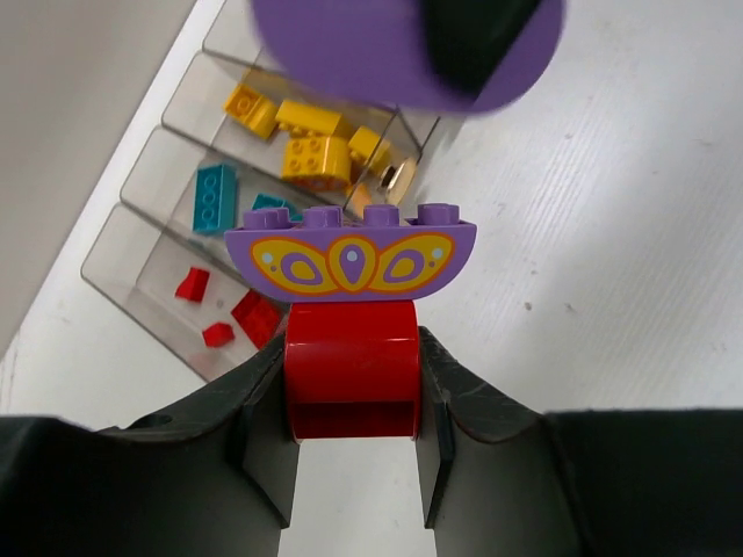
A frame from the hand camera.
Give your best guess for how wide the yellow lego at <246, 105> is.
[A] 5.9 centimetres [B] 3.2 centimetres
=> [B]
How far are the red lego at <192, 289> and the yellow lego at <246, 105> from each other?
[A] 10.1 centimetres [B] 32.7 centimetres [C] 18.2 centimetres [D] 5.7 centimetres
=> [C]
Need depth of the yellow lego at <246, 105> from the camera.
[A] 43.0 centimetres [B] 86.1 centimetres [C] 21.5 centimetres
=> [A]
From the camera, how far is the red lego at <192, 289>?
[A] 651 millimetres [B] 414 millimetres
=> [B]
